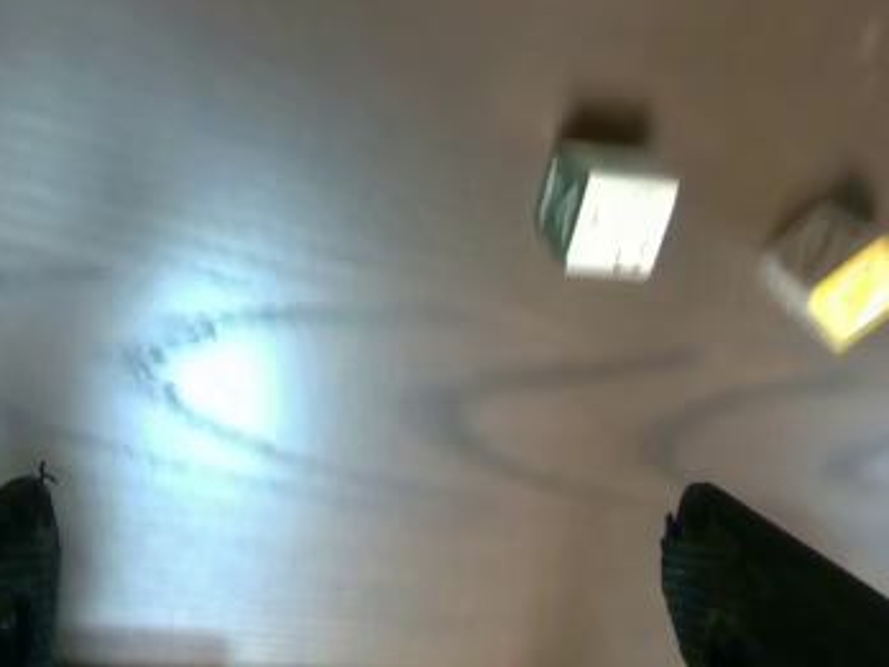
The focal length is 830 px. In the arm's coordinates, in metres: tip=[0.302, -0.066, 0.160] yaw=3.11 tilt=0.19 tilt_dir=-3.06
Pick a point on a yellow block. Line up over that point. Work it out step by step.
Yellow block: at (859, 295)
Where the gripper would land: (251, 104)
Error right in the image ≈ 0.200 m
Error up in the image ≈ -0.067 m
Image right, in the arm's axes = (cos(yaw), sin(yaw)) = (cos(3.11), sin(3.11)) = (-1.000, 0.032)
Image up, in the arm's axes = (-sin(yaw), cos(yaw)) = (-0.032, -1.000)
Move = error right · image right + error up · image up = 0.200 · (-1.000, 0.032) + (-0.067) · (-0.032, -1.000) = (-0.198, 0.073) m
Target = tip + move = (0.302, -0.066) + (-0.198, 0.073) = (0.104, 0.007) m
Length of the move = √((-0.198)² + 0.073²) = 0.211 m
Lined up to begin with (within 0.02 m)? 0.211 ≥ 0.02, so no
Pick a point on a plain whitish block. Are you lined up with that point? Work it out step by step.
Plain whitish block: at (609, 192)
Where the gripper would land: (251, 104)
Error right in the image ≈ 0.103 m
Error up in the image ≈ -0.023 m
Image right, in the arm's axes = (cos(yaw), sin(yaw)) = (cos(3.11), sin(3.11)) = (-1.000, 0.032)
Image up, in the arm's axes = (-sin(yaw), cos(yaw)) = (-0.032, -1.000)
Move = error right · image right + error up · image up = 0.103 · (-1.000, 0.032) + (-0.023) · (-0.032, -1.000) = (-0.102, 0.026) m
Target = tip + move = (0.302, -0.066) + (-0.102, 0.026) = (0.200, -0.040) m
Length of the move = √((-0.102)² + 0.026²) = 0.105 m
Lined up (within 0.02 m)? 0.105 ≥ 0.02, so no
